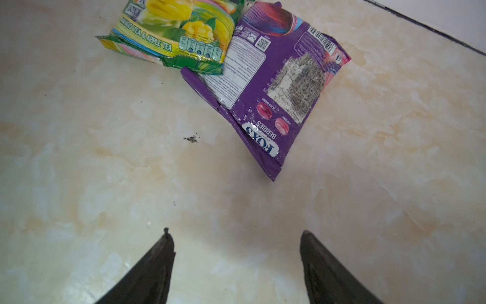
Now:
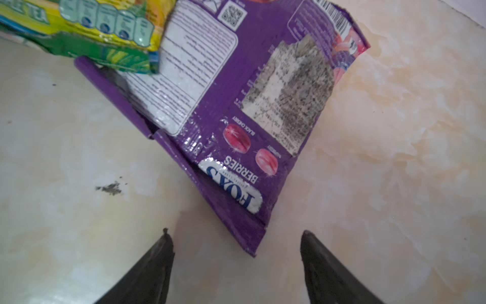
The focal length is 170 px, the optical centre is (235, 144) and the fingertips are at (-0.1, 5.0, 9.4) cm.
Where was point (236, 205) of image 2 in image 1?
[262, 151]
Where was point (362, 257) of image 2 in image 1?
[348, 197]
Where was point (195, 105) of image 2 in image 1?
[241, 91]
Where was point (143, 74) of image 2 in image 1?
[214, 75]
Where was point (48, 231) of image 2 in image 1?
[161, 158]
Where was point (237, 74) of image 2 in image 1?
[264, 74]
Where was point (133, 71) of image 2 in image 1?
[209, 73]
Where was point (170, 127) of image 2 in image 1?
[227, 104]
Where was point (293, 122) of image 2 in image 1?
[298, 104]
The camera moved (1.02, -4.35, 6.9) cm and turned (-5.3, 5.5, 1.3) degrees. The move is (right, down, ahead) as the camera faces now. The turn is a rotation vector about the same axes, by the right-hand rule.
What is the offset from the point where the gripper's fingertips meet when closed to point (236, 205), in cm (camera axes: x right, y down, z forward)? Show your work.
Same point in image 1: (262, 151)
Lens distortion: small
Without the rotation = (262, 151) rotated by (5.3, -5.5, -1.3) degrees = (245, 135)
Disparity in y = 135 - 205 = -70 px
Pixels from centre = 135 - 144 = -9 px
Depth = (focal length × move down - pixels from centre × move ahead) / disparity = (170 × (-4.35) - (-9) × 6.9) / (-70) = (-739.5 - (-62.1)) / (-70) = -677.4 / (-70) = 9.7 cm
Right of the camera ≈ 0.0 cm
Down from the camera ≈ 3.3 cm
Offset = (right, down, depth) - fingertips = (0.0, 3.3, 9.7) - (-0.1, 5.0, 9.4) = (0.1, -1.7, 0.3) cm
If I closed now, would that point be between the fingertips? maybe
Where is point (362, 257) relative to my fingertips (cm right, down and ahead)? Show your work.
Same point in image 1: (348, 197)
Lens distortion: small
Without the rotation = (348, 197) rotated by (5.3, -5.5, -1.3) degrees = (325, 176)
Disparity in y = 176 - 257 = -81 px
Pixels from centre = 176 - 144 = 32 px
Depth = (focal length × move down - pixels from centre × move ahead) / disparity = (170 × (-4.35) - 32 × 6.9) / (-81) = (-739.5 - 220.8) / (-81) = -960.3 / (-81) = 11.9 cm
Right of the camera ≈ 8.9 cm
Down from the camera ≈ 7.4 cm
Offset = (right, down, depth) - fingertips = (8.9, 7.4, 11.9) - (-0.1, 5.0, 9.4) = (9.0, 2.4, 2.5) cm
If I closed now, would that point be between the fingertips? no
